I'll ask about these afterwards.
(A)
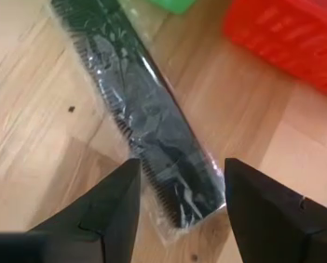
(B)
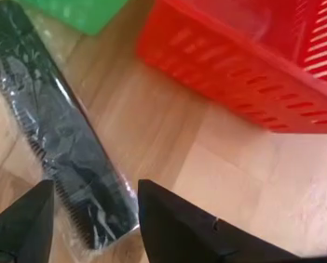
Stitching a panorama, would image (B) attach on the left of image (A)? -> No
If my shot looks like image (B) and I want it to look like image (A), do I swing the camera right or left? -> Left
